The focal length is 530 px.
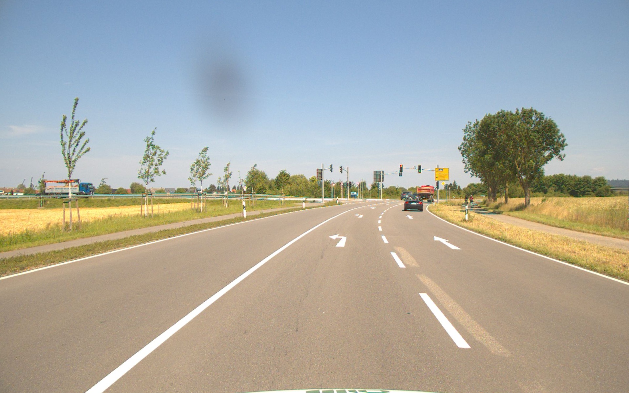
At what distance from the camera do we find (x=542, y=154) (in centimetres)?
4719

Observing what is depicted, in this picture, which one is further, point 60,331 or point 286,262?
point 286,262

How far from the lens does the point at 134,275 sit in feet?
31.7

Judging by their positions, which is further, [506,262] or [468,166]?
[468,166]

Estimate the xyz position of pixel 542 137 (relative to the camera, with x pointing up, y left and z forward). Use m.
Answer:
(4.84, -20.30, 48.22)

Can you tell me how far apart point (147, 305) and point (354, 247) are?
28.9ft

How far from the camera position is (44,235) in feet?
75.4

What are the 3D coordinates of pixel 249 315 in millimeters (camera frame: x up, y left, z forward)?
(-1461, 887, 6649)

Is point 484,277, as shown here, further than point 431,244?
No

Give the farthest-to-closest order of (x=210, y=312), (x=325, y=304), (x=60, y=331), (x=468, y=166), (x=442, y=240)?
1. (x=468, y=166)
2. (x=442, y=240)
3. (x=325, y=304)
4. (x=210, y=312)
5. (x=60, y=331)

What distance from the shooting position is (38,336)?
18.3 ft

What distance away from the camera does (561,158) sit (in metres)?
49.9

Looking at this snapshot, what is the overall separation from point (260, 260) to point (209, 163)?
35.7 meters

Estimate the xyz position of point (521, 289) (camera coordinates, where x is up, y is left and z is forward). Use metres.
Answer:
(-1.54, -3.40, 8.89)

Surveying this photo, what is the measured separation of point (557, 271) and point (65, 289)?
937 centimetres

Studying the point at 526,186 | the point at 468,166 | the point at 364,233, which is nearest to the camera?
the point at 364,233

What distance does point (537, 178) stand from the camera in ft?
161

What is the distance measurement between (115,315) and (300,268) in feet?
16.3

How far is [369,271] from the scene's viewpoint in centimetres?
1073

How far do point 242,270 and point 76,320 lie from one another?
4527 millimetres

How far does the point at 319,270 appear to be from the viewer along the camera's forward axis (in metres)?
10.7

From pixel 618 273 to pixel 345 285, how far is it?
6.12 meters

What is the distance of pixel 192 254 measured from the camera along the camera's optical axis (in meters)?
13.0
